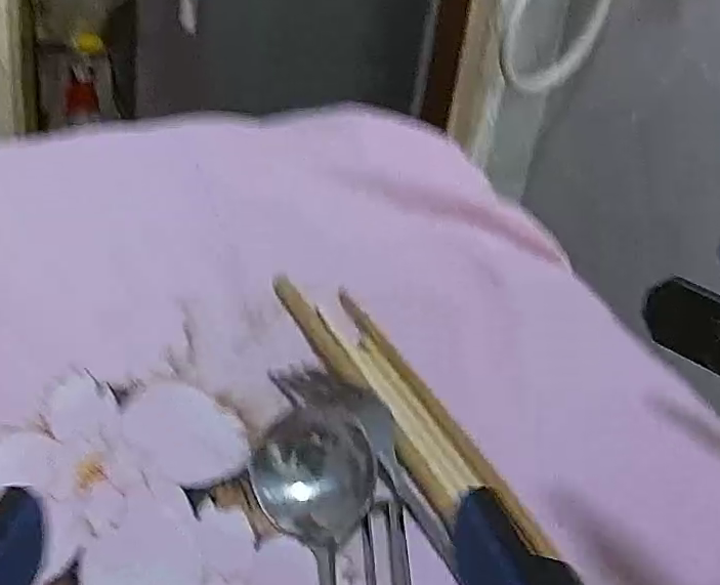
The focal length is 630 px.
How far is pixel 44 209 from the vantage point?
1.045ft

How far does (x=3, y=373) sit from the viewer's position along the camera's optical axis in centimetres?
21.8

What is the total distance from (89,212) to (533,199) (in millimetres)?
888

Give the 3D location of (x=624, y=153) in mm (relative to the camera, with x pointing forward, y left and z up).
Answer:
(878, -405, 210)

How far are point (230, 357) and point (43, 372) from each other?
78mm

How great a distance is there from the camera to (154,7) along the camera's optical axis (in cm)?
125.4

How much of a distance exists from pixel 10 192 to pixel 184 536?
0.252 meters

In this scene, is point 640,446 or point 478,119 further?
point 478,119

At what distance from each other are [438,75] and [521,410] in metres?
0.877

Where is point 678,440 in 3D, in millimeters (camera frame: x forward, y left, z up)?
(261, -151, -64)

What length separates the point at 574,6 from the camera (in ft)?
2.936

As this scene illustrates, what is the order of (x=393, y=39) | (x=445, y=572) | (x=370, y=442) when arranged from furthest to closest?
1. (x=393, y=39)
2. (x=370, y=442)
3. (x=445, y=572)

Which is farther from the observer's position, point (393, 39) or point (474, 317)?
point (393, 39)

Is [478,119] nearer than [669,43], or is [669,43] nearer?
[669,43]

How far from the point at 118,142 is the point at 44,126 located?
1.460 m

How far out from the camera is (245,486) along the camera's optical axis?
0.205 meters

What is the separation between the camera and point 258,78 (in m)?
1.159

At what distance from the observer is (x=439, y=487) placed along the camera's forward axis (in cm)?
21.6

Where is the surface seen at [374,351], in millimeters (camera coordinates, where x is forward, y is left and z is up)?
(273, -6, -26)

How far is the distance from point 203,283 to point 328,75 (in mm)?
1033

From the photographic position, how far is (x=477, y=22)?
3.017 ft

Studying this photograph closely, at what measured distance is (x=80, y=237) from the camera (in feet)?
0.998

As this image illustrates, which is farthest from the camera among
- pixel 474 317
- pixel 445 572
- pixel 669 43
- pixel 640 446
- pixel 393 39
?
pixel 393 39
